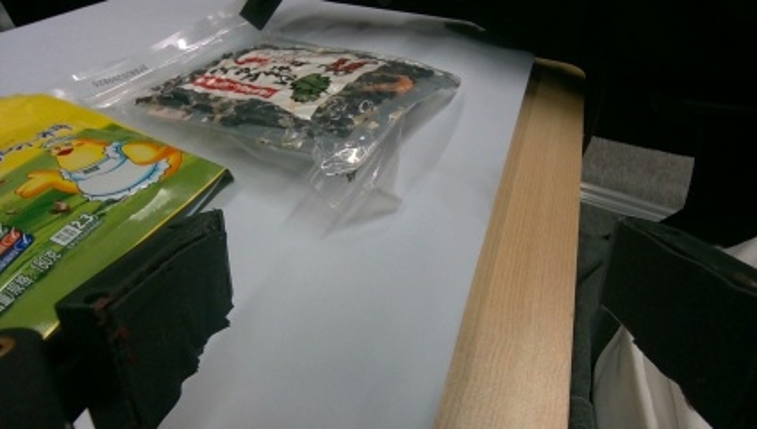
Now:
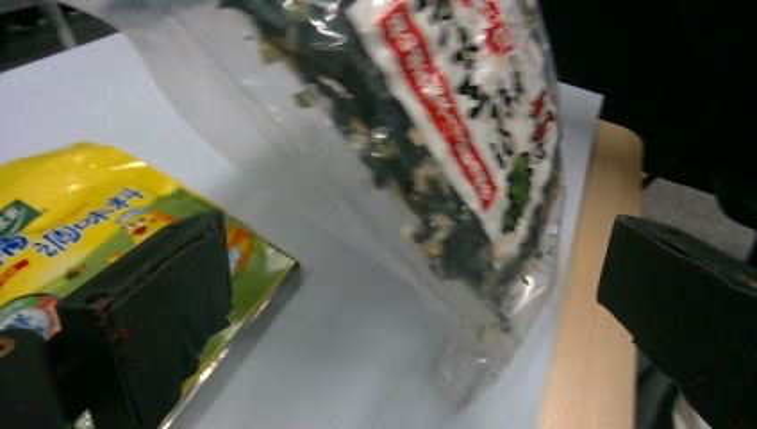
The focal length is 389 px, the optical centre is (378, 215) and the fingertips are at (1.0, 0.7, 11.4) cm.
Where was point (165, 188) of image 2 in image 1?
[97, 124]
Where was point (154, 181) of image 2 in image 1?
[86, 119]
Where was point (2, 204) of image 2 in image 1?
out of view
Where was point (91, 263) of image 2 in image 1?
[12, 179]
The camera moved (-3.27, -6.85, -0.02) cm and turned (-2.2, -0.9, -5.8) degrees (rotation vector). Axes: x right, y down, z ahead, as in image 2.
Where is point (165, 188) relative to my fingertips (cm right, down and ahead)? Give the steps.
In image 1: (97, 124)
Lens distortion: small
Corrected for the turn = (97, 124) rotated by (2.2, 0.9, 5.8) degrees = (114, 81)
Shift in y = 81 − 188 = -107 px
Pixels from centre = 81 − 215 = -134 px
Depth = (focal length × move down − pixels from centre × move ahead) / shift = (389 × (-6.85) − (-134) × (-0.02)) / (-107) = (-2664.65 − 2.68) / (-107) = -2667.33 / (-107) = 24.9 cm
Right of the camera ≈ -13.8 cm
Down from the camera ≈ -1.7 cm
From the fingertips = (right, down, depth) − fingertips = (-13.8, -1.7, 24.9) − (1.0, 0.7, 11.4) = (-14.8, -2.4, 13.5) cm
Is that point where the fingertips would close? no
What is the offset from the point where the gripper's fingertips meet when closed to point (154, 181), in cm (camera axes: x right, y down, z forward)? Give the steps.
In image 1: (86, 119)
Lens distortion: small
Corrected for the turn = (86, 119) rotated by (2.2, 0.9, 5.8) degrees = (104, 75)
Shift in y = 75 − 181 = -106 px
Pixels from centre = 75 − 215 = -140 px
Depth = (focal length × move down − pixels from centre × move ahead) / shift = (389 × (-6.85) − (-140) × (-0.02)) / (-106) = (-2664.65 − 2.8) / (-106) = -2667.45 / (-106) = 25.2 cm
Right of the camera = (x − centre x) × depth / focal length = (154 − 378) × 25.2 / 389 = -14.5 cm
Down from the camera = (y − centre y) × depth / focal length = (181 − 215) × 25.2 / 389 = -2.2 cm
From the fingertips = (right, down, depth) − fingertips = (-14.5, -2.2, 25.2) − (1.0, 0.7, 11.4) = (-15.5, -2.9, 13.8) cm
Is that point where the fingertips would close? no
